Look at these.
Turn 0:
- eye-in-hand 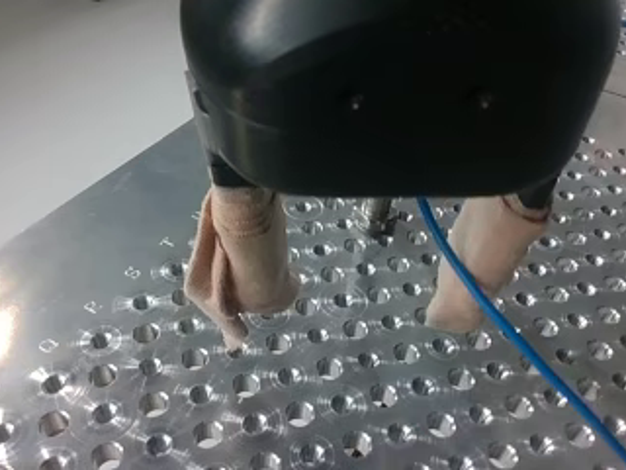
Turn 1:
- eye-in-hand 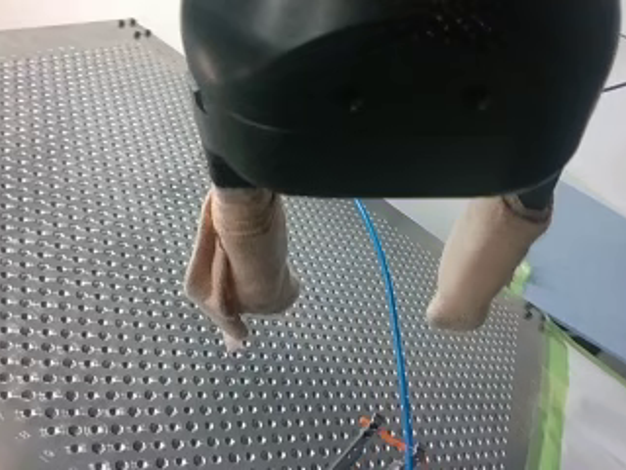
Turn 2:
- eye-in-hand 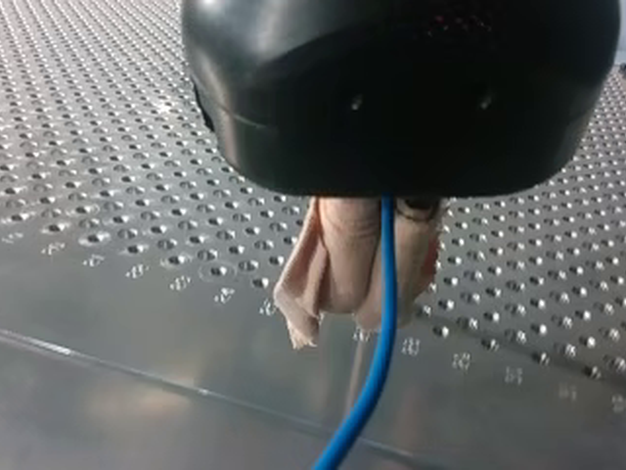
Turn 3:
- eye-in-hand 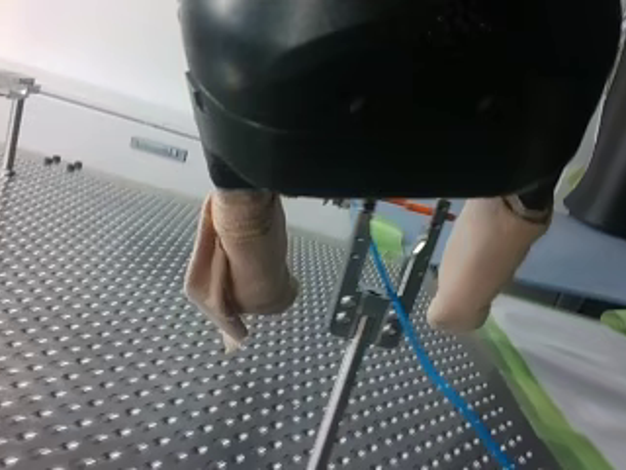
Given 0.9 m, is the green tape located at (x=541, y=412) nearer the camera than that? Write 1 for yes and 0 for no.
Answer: 1
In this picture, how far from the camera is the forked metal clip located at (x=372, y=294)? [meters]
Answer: 0.232
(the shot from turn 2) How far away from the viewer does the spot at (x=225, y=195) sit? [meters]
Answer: 0.330
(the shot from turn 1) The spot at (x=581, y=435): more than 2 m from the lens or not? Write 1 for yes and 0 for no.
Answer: 0
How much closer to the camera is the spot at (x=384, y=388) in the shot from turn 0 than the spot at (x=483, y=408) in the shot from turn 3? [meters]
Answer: 0.262
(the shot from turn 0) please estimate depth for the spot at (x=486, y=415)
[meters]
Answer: 0.191
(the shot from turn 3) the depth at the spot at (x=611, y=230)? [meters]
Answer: 1.302
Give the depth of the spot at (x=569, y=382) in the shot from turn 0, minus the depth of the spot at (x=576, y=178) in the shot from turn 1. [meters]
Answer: -1.122
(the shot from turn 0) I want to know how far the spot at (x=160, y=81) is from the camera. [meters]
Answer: 0.336
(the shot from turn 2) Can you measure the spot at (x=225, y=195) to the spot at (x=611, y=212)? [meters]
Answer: 0.235
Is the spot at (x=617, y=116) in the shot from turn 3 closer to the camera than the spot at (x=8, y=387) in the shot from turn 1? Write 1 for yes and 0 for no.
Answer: 0
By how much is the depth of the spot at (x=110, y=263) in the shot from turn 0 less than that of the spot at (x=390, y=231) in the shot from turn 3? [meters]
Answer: 0.704
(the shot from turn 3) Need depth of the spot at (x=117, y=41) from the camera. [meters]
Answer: 1.284
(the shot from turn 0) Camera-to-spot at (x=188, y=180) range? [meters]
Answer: 0.270
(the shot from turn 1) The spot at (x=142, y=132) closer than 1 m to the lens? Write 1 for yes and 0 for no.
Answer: 1
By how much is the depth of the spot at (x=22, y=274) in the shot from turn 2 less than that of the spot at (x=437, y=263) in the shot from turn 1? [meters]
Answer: 0.632
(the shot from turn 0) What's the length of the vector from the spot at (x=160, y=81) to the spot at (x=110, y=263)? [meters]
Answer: 0.145
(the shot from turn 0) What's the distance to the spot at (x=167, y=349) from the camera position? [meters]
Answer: 0.201
